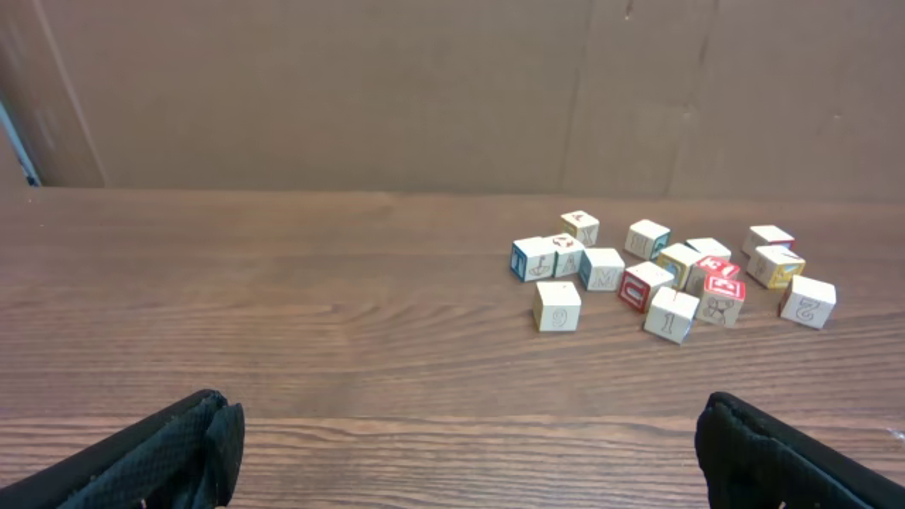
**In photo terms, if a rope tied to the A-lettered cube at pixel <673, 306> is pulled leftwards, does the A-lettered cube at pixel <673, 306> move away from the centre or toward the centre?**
toward the centre

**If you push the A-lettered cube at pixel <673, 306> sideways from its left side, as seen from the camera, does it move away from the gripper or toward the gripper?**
away from the gripper

